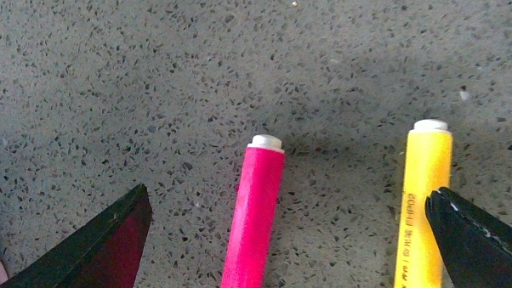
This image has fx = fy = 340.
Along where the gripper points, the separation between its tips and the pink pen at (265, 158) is 2.5 cm.
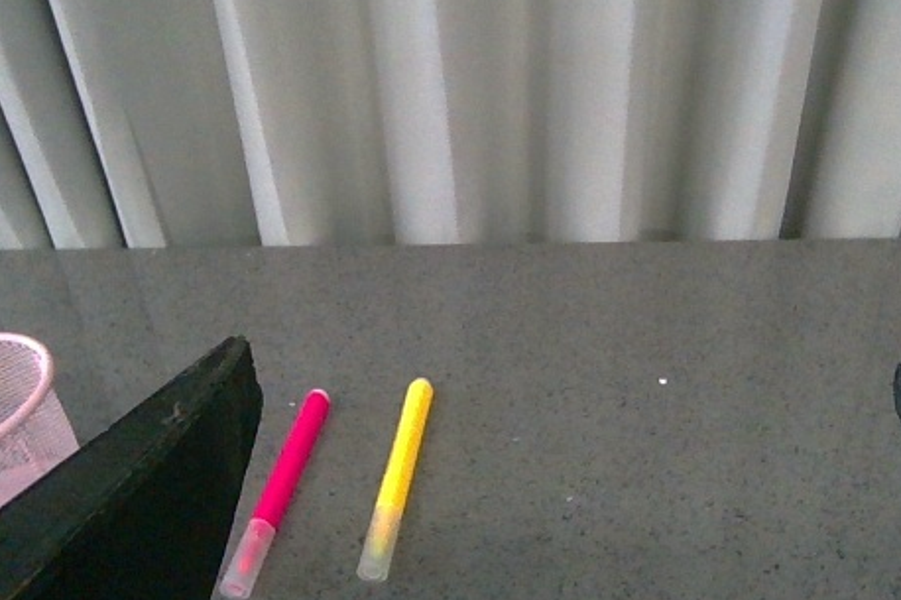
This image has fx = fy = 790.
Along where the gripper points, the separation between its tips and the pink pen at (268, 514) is 19.3 cm.
